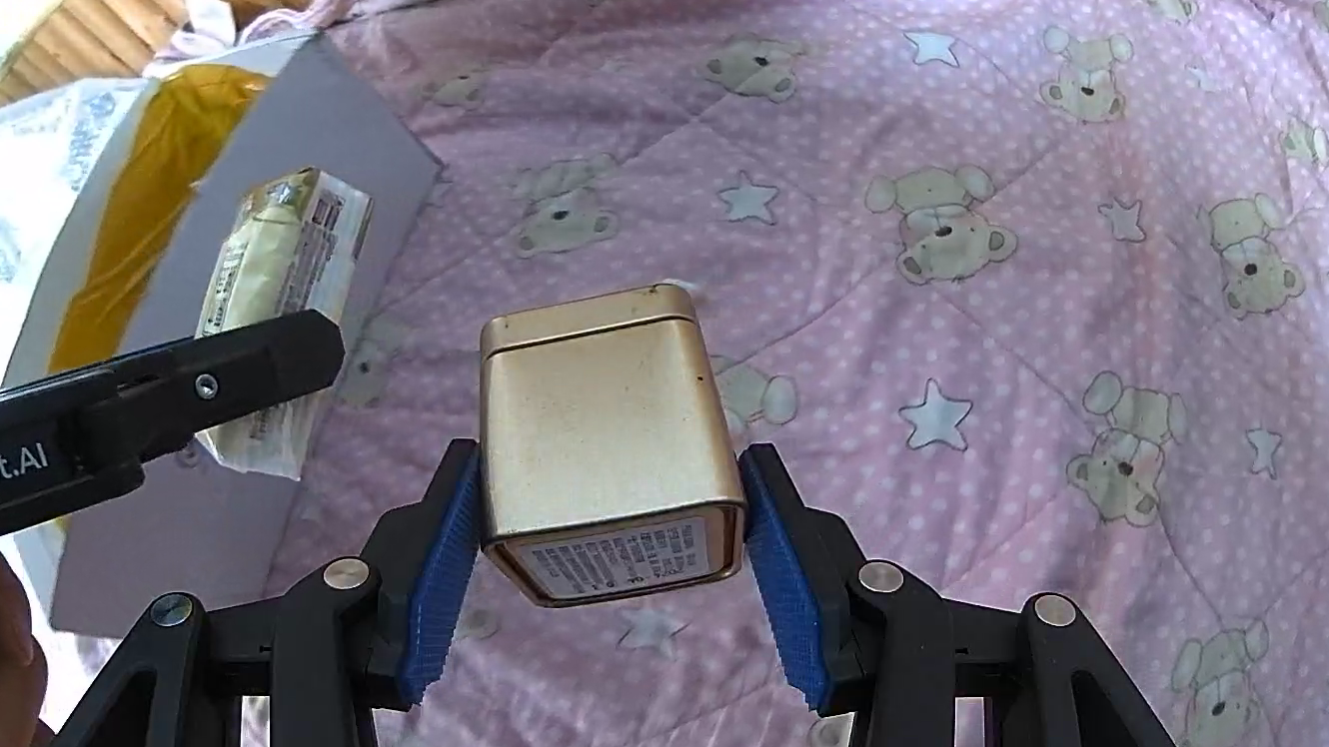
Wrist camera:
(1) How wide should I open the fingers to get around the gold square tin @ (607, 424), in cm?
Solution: around 4.5 centimetres
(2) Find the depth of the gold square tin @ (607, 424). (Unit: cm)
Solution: around 10.9 centimetres
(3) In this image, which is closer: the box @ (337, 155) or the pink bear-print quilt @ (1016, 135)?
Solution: the pink bear-print quilt
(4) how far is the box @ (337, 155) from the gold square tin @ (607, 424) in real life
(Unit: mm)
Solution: around 232 millimetres
